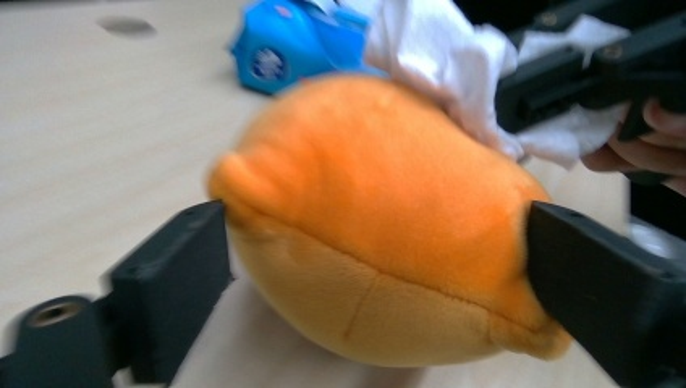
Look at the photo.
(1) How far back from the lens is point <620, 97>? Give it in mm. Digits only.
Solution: 112
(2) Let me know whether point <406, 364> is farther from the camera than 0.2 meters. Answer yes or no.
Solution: no
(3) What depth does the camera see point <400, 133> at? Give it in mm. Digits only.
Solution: 98
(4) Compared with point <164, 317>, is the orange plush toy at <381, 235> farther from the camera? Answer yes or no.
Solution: yes
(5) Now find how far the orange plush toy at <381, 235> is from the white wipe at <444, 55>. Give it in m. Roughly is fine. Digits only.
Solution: 0.06
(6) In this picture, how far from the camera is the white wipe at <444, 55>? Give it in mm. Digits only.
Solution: 105
